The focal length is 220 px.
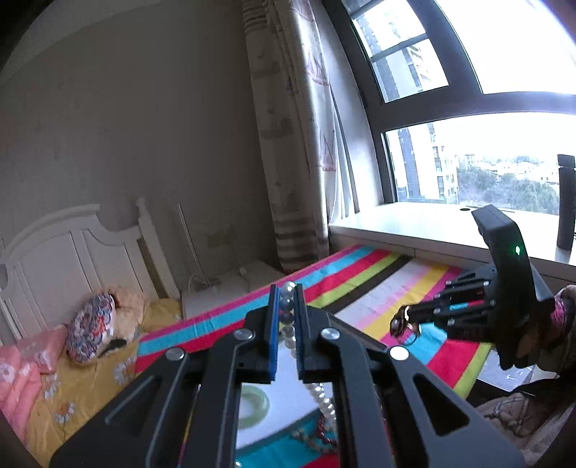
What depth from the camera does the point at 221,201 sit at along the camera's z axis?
118.7 centimetres

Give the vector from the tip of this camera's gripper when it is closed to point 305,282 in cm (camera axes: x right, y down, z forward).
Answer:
(5.4, 9.9, 51.0)

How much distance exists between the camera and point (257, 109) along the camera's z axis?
40.19 inches

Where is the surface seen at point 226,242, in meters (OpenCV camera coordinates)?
(-0.342, 0.029, 1.229)

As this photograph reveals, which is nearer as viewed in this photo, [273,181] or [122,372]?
[122,372]

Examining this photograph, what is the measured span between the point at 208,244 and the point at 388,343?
3.479 ft

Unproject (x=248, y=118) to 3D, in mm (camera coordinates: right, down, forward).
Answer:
(-226, -704, 1177)

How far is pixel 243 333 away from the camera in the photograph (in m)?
0.079

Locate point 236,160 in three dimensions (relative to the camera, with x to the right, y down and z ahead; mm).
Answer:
(-286, -437, 1191)

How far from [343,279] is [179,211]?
2.900 ft

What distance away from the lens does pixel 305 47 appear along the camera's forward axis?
0.651m

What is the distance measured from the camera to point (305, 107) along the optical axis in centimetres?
73.7

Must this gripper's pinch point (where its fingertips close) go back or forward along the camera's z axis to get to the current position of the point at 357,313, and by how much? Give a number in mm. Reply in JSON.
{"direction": "forward", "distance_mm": 311}

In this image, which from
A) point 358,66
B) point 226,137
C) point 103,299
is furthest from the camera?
point 226,137

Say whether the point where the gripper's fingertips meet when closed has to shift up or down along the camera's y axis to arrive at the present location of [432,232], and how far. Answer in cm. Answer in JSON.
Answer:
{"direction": "up", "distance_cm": 5.0}

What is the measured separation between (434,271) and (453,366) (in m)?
0.312

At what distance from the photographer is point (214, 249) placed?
47.15 inches

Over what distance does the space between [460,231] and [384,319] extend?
37.7 centimetres

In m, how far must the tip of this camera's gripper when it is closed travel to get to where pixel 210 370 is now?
0.076

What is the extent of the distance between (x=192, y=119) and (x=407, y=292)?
1271 millimetres

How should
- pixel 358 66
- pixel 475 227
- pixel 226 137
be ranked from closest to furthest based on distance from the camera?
pixel 475 227 < pixel 358 66 < pixel 226 137

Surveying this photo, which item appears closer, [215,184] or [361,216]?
[361,216]

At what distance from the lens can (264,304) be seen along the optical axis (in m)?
0.572

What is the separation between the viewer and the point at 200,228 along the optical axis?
1.149m

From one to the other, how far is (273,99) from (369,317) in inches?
41.15

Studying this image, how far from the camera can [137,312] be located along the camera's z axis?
0.846m

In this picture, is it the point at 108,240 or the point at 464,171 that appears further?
the point at 108,240
